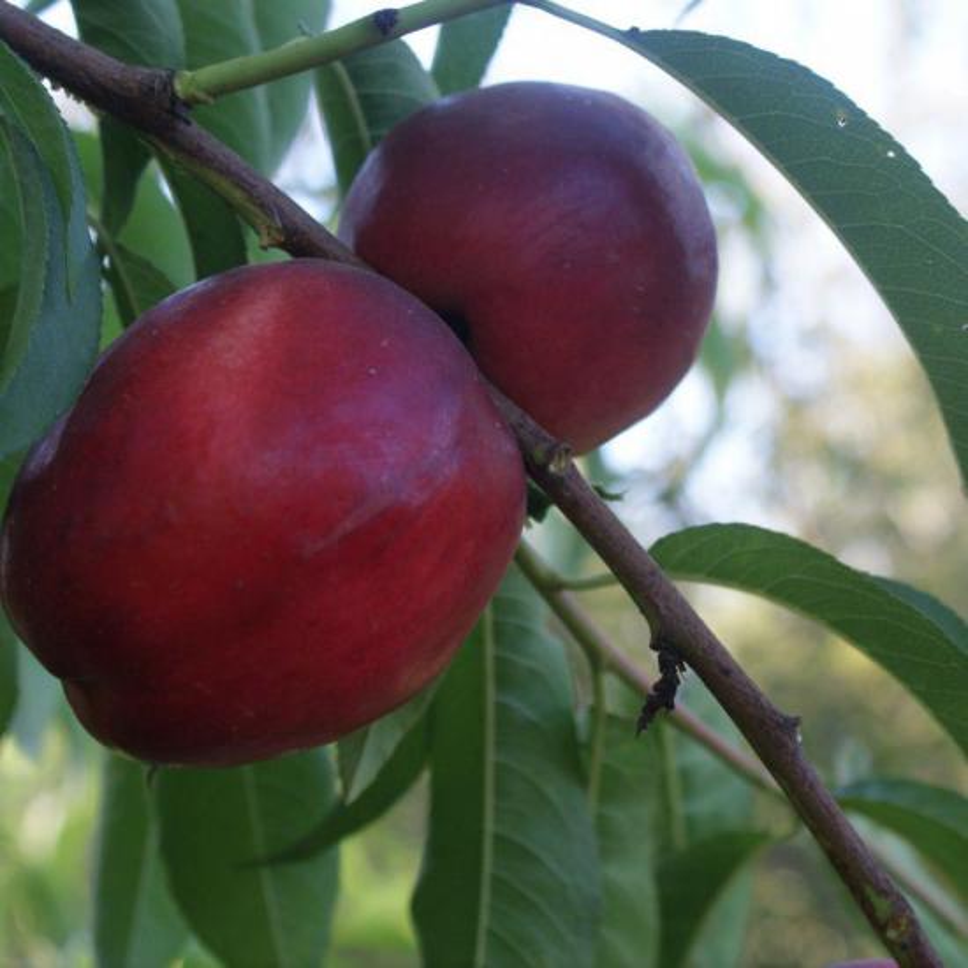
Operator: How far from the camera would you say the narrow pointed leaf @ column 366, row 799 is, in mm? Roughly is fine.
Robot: 419
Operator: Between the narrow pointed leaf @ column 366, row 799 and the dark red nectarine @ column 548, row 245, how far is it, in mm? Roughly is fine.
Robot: 113
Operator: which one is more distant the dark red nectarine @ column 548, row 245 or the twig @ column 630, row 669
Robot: twig
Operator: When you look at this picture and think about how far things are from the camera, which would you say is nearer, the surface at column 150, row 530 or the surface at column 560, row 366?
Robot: surface at column 150, row 530
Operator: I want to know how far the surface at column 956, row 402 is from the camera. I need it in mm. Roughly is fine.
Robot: 352
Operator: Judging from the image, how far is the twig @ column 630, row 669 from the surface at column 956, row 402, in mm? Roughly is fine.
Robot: 113
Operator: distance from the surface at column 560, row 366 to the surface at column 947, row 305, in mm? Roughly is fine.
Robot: 60
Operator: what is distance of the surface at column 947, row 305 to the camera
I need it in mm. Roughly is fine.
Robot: 353
